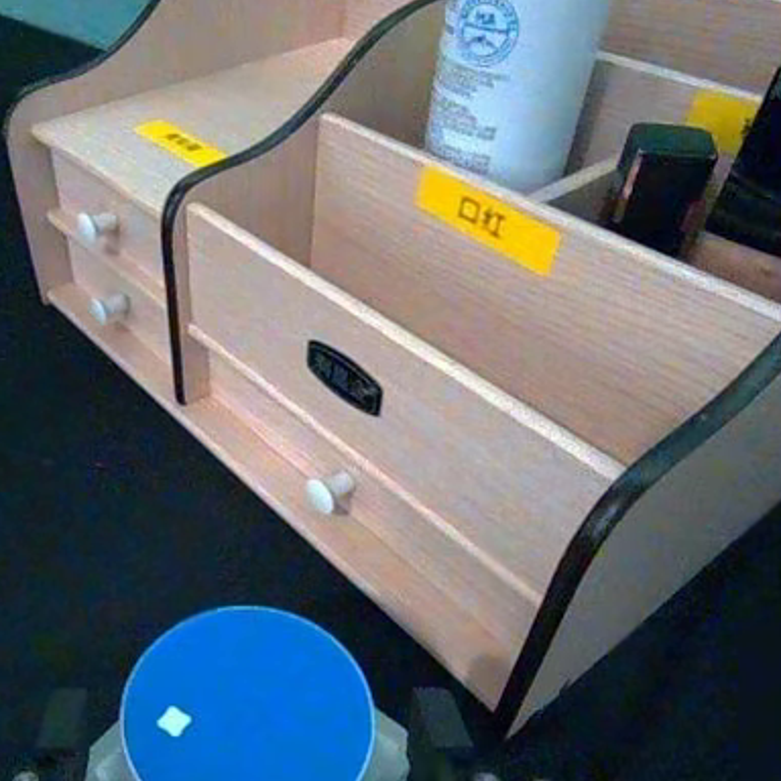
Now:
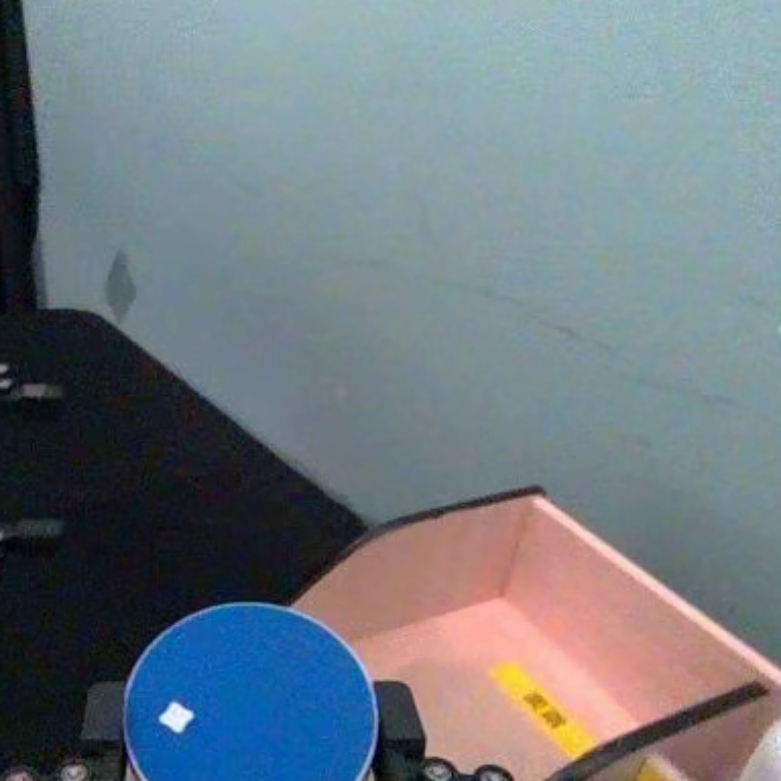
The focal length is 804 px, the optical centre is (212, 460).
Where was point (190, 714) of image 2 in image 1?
moved
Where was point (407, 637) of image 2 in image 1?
[260, 65]
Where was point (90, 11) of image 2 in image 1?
out of view
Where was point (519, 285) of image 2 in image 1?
out of view
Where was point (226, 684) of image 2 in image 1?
moved
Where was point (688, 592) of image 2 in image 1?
hidden
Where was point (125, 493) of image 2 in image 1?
out of view
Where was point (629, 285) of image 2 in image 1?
out of view
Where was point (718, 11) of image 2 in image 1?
out of view
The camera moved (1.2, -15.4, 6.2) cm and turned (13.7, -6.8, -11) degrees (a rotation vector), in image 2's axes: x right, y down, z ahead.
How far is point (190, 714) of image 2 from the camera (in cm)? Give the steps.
Same point in image 1: it moved, so can't triangulate
Depth ≈ 14.8 cm
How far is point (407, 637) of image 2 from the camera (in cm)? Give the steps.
Same point in image 1: (260, 65)
Lens distortion: small
With the camera's turn undone = (260, 65) rotated by (-13.7, 6.8, 11) degrees = (402, 300)
Parallax in y = 300 − 637 = -337 px
Pixels from centre = 300 − 460 = -160 px
Depth = (focal length × move down − pixels from centre × move ahead) / parallax = (804 × (-15.4) − (-160) × 6.2) / (-337) = (-12381.6 − (-992)) / (-337) = -11389.6 / (-337) = 33.8 cm
